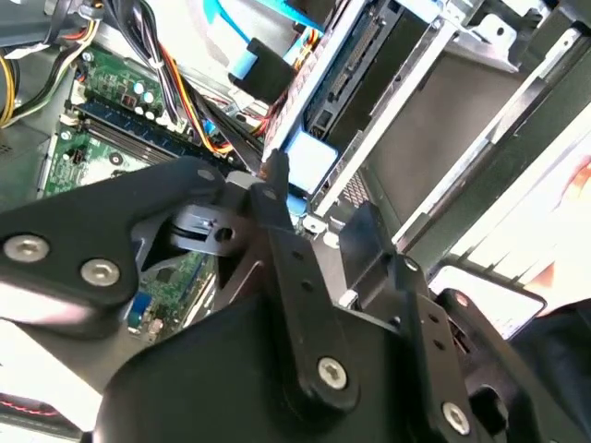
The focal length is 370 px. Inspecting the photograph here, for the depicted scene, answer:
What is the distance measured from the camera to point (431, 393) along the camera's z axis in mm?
69

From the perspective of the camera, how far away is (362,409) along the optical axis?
67 mm

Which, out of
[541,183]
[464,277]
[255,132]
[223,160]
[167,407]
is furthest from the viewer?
[464,277]

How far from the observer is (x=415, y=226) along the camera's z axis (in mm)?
189

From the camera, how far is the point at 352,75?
165 mm

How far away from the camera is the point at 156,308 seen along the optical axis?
0.412 meters

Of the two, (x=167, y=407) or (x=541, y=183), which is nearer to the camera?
(x=167, y=407)

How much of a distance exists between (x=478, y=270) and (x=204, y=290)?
30.9cm

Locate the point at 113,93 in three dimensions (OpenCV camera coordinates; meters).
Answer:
(-0.148, -0.102, 0.295)

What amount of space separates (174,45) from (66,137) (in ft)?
0.402

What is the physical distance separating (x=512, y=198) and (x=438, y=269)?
106 mm

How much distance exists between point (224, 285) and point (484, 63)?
0.195 metres

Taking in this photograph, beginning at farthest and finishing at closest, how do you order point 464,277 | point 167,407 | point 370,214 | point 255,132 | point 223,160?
point 464,277 → point 223,160 → point 255,132 → point 370,214 → point 167,407

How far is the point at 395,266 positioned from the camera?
117 mm

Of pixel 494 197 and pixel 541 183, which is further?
pixel 541 183

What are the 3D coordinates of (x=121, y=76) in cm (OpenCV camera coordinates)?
(-13.8, -11.4, 28.9)

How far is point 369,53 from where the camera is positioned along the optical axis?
16.1 cm

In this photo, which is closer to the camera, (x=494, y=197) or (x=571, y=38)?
(x=571, y=38)

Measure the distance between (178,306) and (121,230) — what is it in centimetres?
37.0

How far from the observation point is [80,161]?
322 mm

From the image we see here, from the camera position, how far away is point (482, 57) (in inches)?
7.36

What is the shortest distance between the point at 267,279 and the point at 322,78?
0.398 ft

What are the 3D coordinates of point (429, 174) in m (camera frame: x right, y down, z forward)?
(0.086, -0.028, 0.231)
